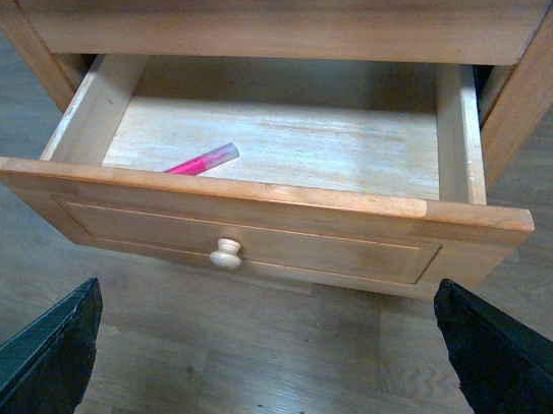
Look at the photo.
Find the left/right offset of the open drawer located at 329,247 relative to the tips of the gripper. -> Looks like 6.3 centimetres to the right.
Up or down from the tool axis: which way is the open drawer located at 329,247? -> Move the gripper down.
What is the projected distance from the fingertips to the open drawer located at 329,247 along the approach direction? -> About 15.4 centimetres along the axis.
